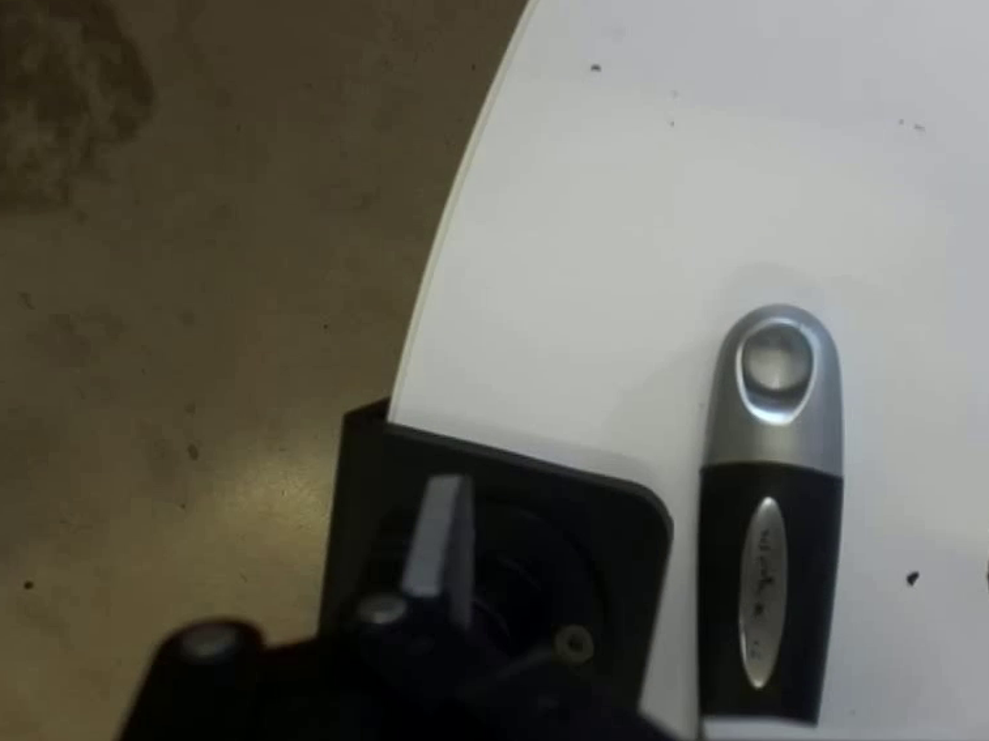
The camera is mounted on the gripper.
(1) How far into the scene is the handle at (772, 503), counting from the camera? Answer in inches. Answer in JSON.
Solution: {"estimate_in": 7.6}
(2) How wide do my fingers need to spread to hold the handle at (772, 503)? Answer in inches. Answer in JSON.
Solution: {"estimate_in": 1.0}
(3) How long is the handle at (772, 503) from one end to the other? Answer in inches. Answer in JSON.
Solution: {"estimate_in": 2.0}
